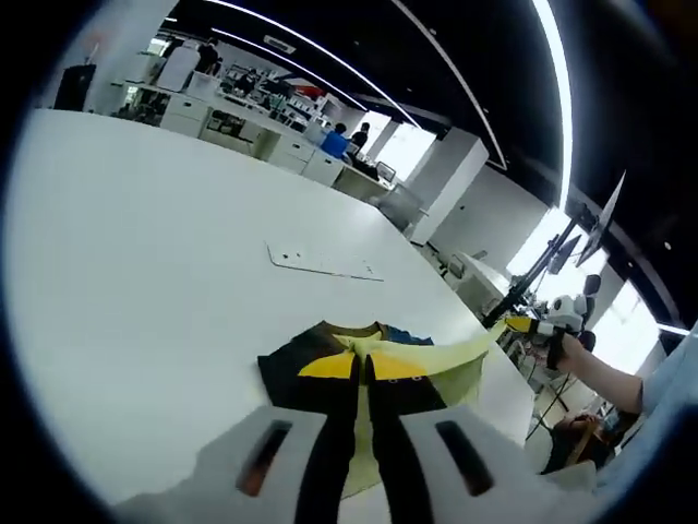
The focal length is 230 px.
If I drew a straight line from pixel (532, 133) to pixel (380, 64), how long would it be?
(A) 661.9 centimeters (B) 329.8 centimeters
B
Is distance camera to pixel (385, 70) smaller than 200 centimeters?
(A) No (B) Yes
A
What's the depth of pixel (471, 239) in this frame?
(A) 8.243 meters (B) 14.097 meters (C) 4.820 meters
C
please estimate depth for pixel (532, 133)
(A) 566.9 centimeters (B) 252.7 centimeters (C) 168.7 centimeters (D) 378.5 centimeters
B
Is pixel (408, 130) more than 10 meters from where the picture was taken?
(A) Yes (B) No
B
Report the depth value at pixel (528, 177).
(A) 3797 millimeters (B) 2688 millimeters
A
